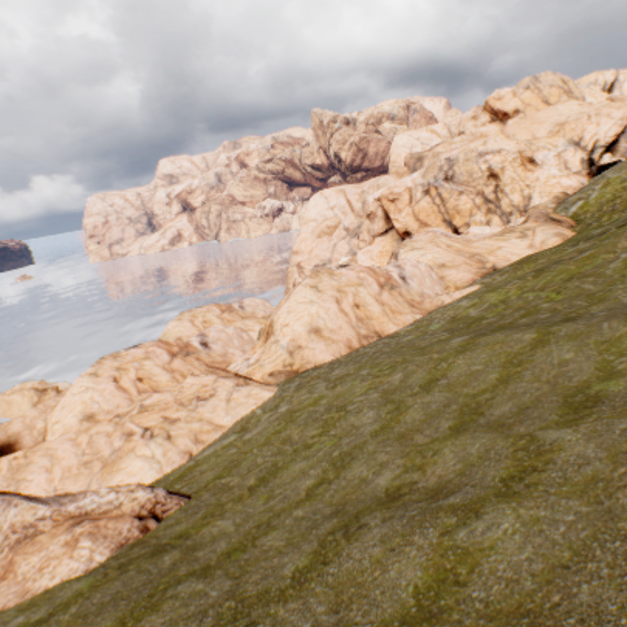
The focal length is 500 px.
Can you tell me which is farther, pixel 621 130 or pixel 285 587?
pixel 621 130

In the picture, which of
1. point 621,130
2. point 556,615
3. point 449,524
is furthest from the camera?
point 621,130

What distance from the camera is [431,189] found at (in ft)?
231

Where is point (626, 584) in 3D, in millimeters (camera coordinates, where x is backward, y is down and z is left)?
(-6194, 3082, -3628)

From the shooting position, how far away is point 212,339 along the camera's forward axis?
41312 mm

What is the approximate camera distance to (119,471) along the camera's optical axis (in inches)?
934

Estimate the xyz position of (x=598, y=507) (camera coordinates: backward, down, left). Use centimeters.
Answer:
(-792, 286, -431)

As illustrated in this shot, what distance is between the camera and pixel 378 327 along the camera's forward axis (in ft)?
114

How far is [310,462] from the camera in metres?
17.0

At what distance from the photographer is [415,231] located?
73.4 metres

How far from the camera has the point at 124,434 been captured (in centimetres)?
2549

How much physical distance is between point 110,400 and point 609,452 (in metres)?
28.9

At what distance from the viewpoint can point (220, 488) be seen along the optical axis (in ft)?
61.1

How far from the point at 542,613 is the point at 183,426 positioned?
2141 centimetres

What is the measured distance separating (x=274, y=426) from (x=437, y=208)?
55.8 m

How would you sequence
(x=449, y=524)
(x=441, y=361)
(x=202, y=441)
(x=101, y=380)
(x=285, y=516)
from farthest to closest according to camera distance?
(x=101, y=380) > (x=202, y=441) > (x=441, y=361) > (x=285, y=516) > (x=449, y=524)

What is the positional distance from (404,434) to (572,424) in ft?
17.5

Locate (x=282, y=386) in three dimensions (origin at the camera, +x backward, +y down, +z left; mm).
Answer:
(-29065, 3955, 1754)

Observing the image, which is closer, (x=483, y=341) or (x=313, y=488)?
(x=313, y=488)

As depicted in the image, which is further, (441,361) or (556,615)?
(441,361)

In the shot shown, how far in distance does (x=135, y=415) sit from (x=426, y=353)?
50.9 ft

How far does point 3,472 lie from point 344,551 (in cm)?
2138

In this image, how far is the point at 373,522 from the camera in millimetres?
11097
